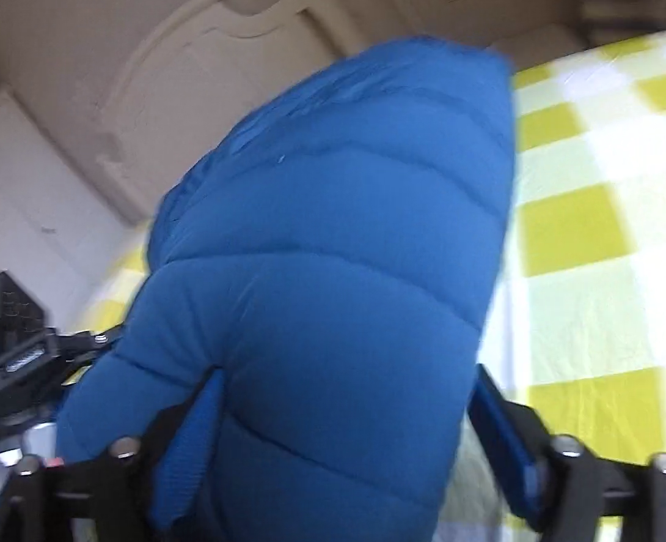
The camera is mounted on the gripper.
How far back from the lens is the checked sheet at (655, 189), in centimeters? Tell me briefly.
The depth of the checked sheet at (655, 189) is 17 cm.
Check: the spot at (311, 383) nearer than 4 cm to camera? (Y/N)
N
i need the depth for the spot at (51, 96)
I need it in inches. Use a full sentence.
Seen from the camera, the spot at (51, 96) lies at a depth of 57 in.
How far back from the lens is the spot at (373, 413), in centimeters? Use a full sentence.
The z-distance from the camera to the spot at (373, 413) is 9 cm.
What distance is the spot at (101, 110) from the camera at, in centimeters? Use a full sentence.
The estimated depth of the spot at (101, 110) from the camera is 144 cm.
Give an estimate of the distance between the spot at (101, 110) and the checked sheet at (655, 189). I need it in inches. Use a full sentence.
Measured point to point, the spot at (101, 110) and the checked sheet at (655, 189) are 77 in apart.
